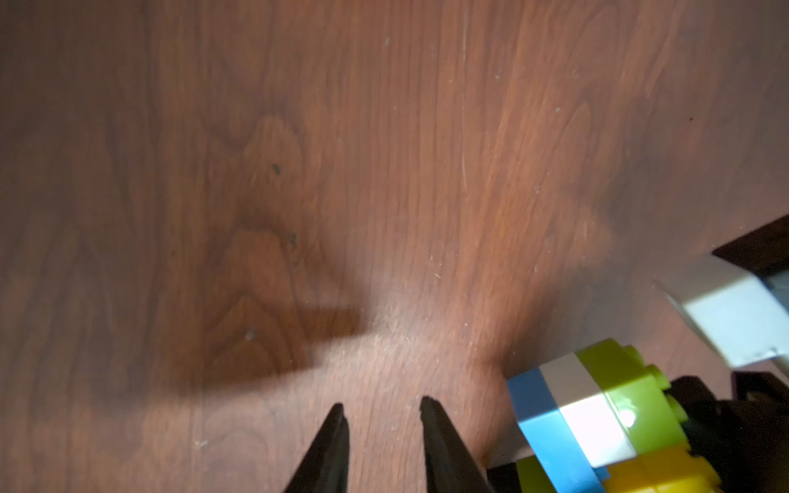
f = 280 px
Once the photo is flipped left to right, which side of the frame holds the blue brick at pixel (571,473), left or right? left
In a list sorted by increasing x-coordinate, would an object exactly at the image centre come before or after the blue brick at pixel (571,473)? before
Cropping slivers off the image's lower edge, which object is lost sooner, the lime green brick at pixel (634,384) or the blue brick at pixel (571,473)? the blue brick
